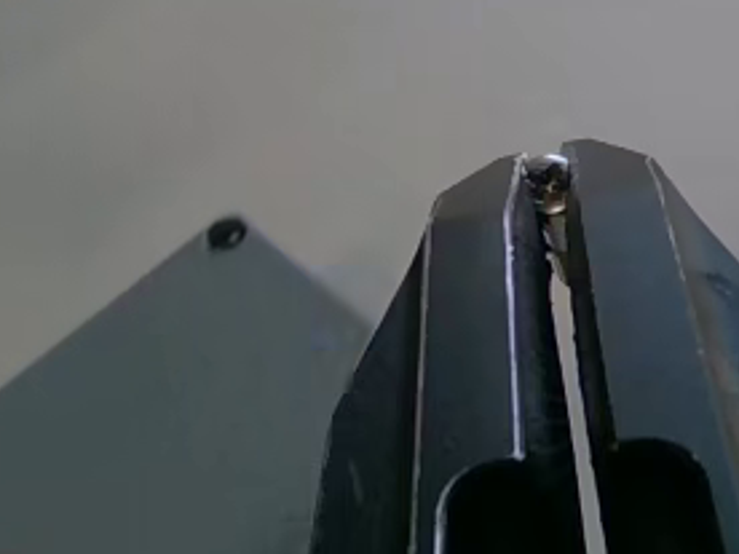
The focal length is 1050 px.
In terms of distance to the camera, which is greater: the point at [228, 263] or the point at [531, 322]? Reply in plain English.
Out of the point at [228, 263] and the point at [531, 322], the one further from the camera is the point at [228, 263].

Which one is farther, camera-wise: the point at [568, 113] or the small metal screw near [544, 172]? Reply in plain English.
Comparing the point at [568, 113] with the small metal screw near [544, 172], the object at greater depth is the point at [568, 113].

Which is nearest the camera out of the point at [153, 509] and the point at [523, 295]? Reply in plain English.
Between the point at [523, 295] and the point at [153, 509], the nearer to the camera turns out to be the point at [523, 295].

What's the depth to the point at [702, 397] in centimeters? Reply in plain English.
Relative to the camera, the point at [702, 397] sits at a depth of 6.2 cm.

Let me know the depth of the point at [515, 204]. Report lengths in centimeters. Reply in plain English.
The distance between the lens and the point at [515, 204] is 8.3 cm.

